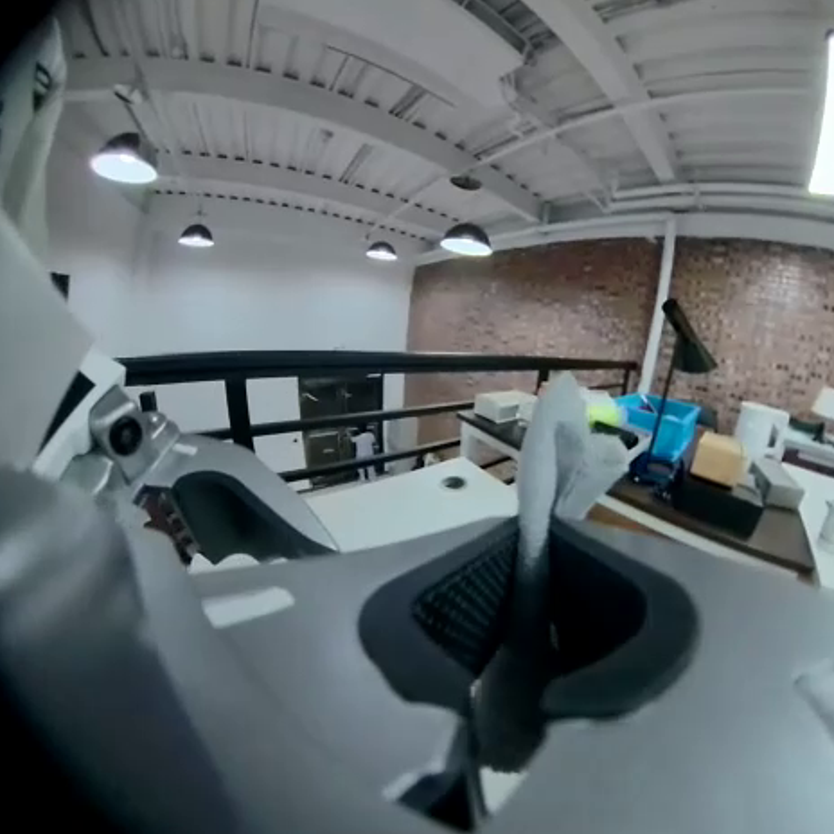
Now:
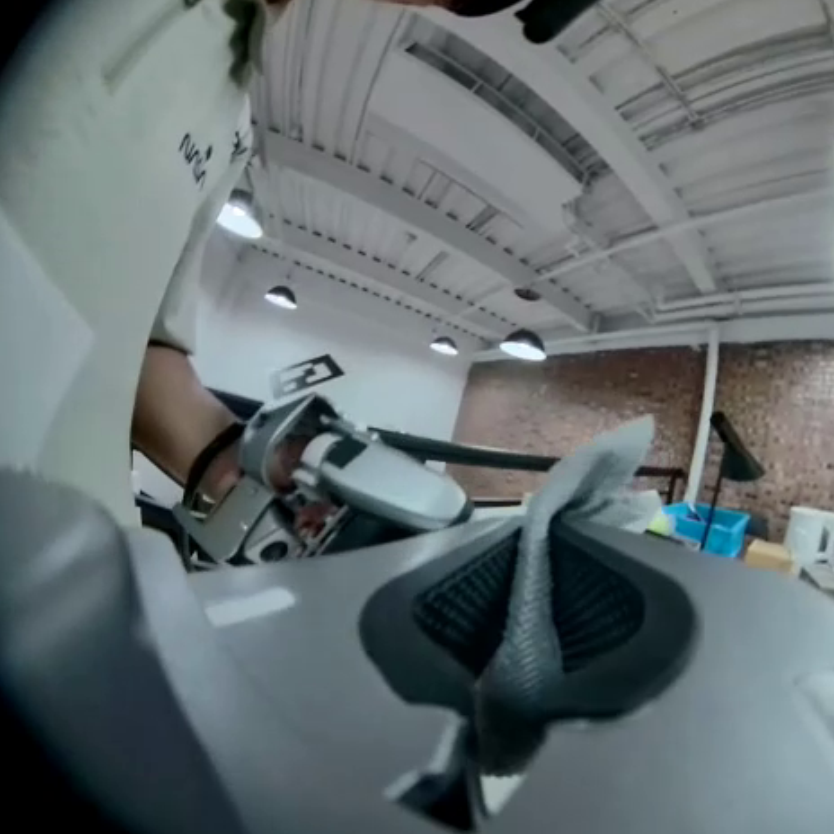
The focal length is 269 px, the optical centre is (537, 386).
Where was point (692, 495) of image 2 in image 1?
[646, 386]
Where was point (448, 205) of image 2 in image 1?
[366, 92]
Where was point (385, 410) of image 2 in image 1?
[330, 331]
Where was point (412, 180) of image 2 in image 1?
[321, 71]
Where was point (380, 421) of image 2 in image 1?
[327, 345]
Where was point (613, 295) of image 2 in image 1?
[564, 181]
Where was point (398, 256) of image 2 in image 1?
[315, 159]
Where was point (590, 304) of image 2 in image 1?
[538, 192]
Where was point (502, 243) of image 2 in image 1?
[433, 127]
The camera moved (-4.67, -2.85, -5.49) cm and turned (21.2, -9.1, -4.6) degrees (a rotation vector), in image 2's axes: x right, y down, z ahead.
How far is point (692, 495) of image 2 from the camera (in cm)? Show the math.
Same point in image 1: (646, 386)
Lens distortion: too large to triangulate
Estimated depth ≈ 217.3 cm
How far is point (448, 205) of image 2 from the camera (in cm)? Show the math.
Same point in image 1: (366, 92)
Lens distortion: too large to triangulate
Estimated depth ≈ 224.0 cm
